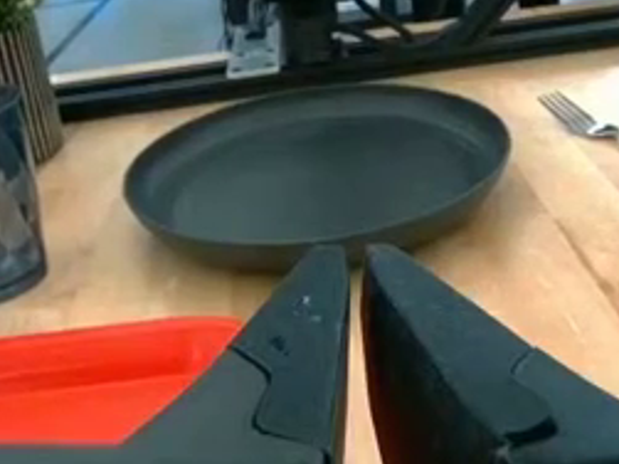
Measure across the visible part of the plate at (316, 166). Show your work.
Actual size ≈ 24.4 cm
Edges: (132, 208), (510, 141)
Size in the image = √((510 - 132)² + (208 - 141)²) = 384 px
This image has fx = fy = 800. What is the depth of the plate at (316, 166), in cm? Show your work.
Distance from the camera = focal length · actual size / size in the image = 800 · 24.4 / 384 = 50.8 cm
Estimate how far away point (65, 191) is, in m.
0.619
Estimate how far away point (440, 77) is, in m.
0.727
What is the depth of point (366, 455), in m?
0.319
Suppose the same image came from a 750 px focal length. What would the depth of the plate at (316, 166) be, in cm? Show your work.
Distance from the camera = focal length · actual size / size in the image = 750 · 24.4 / 384 = 47.7 cm
